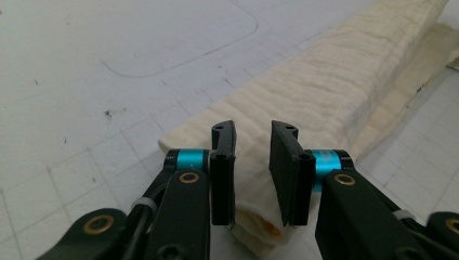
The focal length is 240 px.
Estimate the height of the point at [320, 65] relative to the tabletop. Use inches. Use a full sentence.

Relative to the tabletop, the height of the point at [320, 65] is 0.7 inches.

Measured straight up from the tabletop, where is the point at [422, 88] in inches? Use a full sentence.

The point at [422, 88] is 0.0 inches above the tabletop.

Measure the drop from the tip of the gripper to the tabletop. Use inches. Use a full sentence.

The fingertips are 0.9 inches off the tabletop.

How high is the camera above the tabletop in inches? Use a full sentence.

The camera is 4.6 inches above the tabletop.

